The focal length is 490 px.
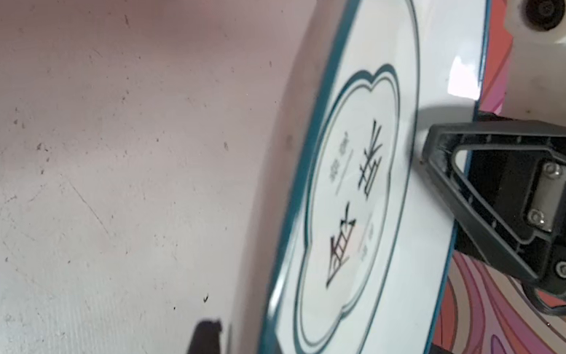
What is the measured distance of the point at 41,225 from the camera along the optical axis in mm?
286

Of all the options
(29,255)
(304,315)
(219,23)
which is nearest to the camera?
(304,315)

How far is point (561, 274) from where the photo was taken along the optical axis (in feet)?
0.767

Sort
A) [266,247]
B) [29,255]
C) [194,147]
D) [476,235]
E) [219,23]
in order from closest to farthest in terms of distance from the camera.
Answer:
[266,247] → [476,235] → [29,255] → [194,147] → [219,23]

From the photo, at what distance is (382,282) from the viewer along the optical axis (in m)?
0.203

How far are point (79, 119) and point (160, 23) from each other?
110 mm

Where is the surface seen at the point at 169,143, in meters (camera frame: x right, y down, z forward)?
(-0.092, -0.027, 0.386)

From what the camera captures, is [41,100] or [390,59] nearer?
[390,59]

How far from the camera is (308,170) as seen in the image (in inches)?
2.91

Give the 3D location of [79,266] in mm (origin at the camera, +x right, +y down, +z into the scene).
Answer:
(-129, 51, 311)

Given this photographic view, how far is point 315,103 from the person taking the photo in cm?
7.5

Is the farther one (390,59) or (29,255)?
(29,255)

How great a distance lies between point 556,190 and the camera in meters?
0.234

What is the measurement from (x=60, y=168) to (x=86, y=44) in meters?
0.080

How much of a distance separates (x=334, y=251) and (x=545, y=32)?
0.175 meters

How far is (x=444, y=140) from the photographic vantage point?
207mm

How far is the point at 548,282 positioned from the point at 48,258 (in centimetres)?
25.8

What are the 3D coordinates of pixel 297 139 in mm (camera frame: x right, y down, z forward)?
(2, -6, 74)

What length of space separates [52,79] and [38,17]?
37 millimetres

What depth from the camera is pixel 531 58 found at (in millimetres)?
263

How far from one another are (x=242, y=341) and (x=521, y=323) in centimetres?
77.0

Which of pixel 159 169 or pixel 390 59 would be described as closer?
pixel 390 59

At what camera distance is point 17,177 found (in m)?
0.270
